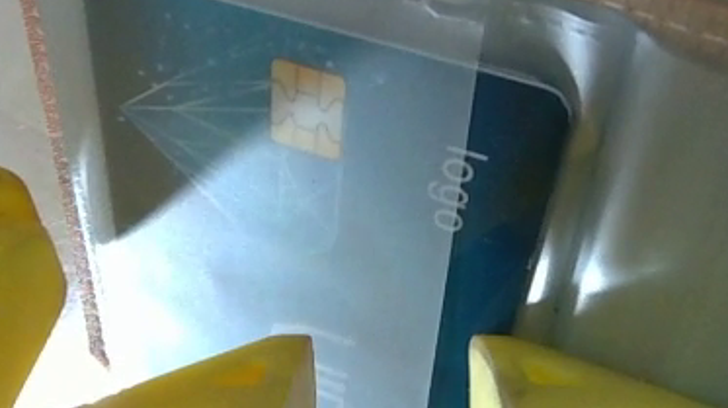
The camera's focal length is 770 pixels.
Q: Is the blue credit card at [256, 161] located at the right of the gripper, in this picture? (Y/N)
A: N
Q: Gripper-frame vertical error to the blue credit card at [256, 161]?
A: up 26 mm
